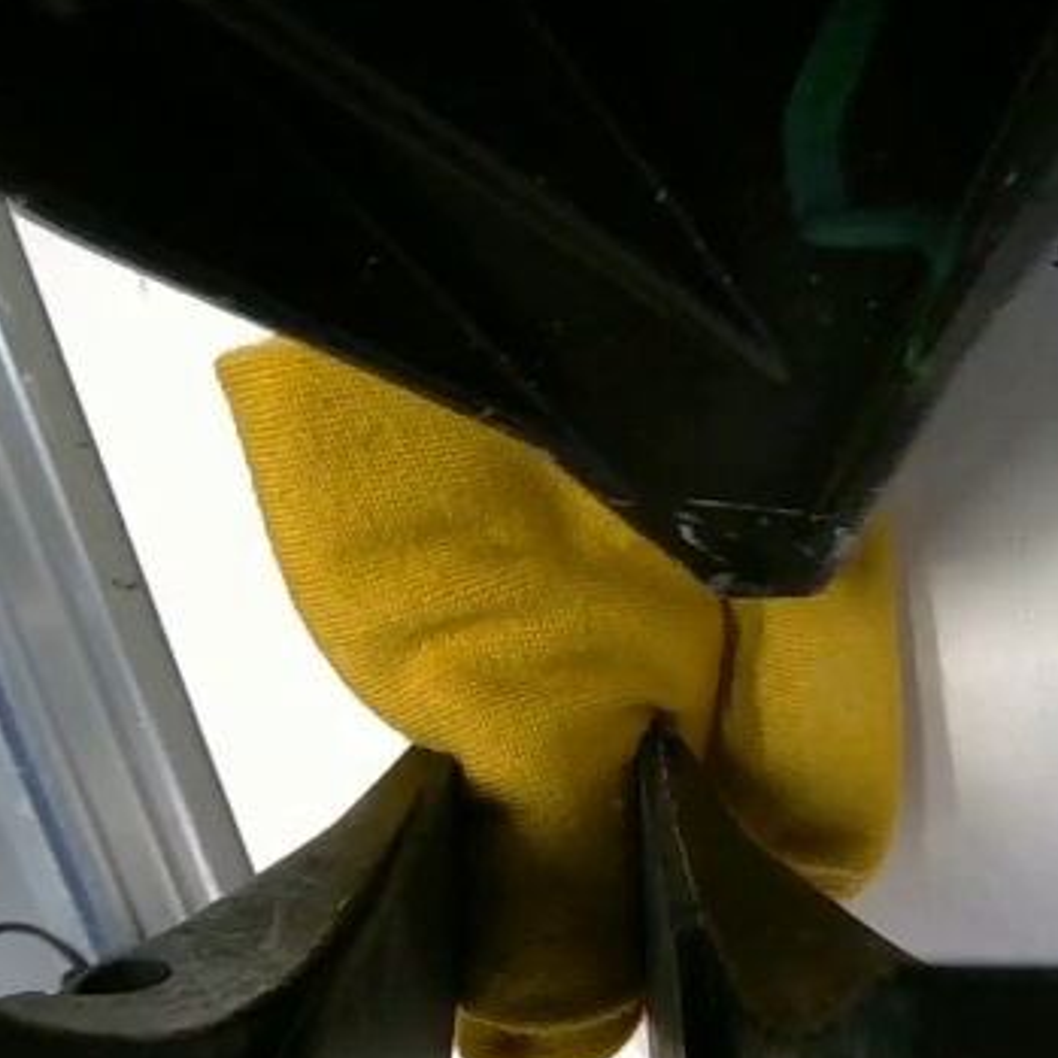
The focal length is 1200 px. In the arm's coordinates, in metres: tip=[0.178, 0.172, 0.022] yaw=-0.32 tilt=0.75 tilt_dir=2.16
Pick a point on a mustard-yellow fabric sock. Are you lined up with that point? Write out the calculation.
Mustard-yellow fabric sock: pixel (483, 601)
Spot straight below the gripper: (629, 699)
Gap right in the image ≈ 0.004 m
Gap up in the image ≈ 0.028 m
Image right, in the arm's axes = (cos(yaw), sin(yaw)) = (cos(-0.32), sin(-0.32)) = (0.949, -0.315)
Image up, in the arm's axes = (-sin(yaw), cos(yaw)) = (0.315, 0.949)
Move = gap right * image right + gap up * image up = 0.004 * (0.949, -0.315) + 0.028 * (0.315, 0.949) = (0.013, 0.025) m
Goal = tip + move = (0.178, 0.172) + (0.013, 0.025) = (0.191, 0.197) m
Length of the move = sqrt(0.013^2 + 0.025^2) = 0.028 m
Lined up (within 0.02 m)? 0.028 >= 0.02, so no
